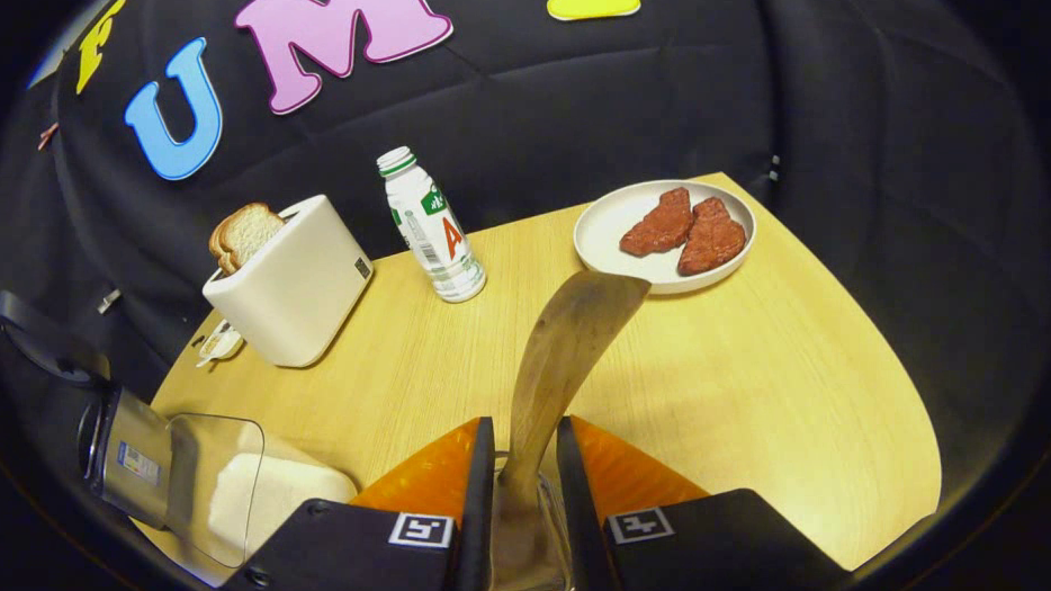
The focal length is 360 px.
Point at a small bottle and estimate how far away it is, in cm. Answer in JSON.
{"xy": [427, 225], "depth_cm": 35.5}
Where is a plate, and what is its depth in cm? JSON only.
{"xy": [634, 265], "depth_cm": 35.0}
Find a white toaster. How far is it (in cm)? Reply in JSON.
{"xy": [293, 287], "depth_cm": 37.4}
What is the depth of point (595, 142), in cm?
57.4
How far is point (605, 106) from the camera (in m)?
0.536
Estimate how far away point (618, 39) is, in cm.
46.5
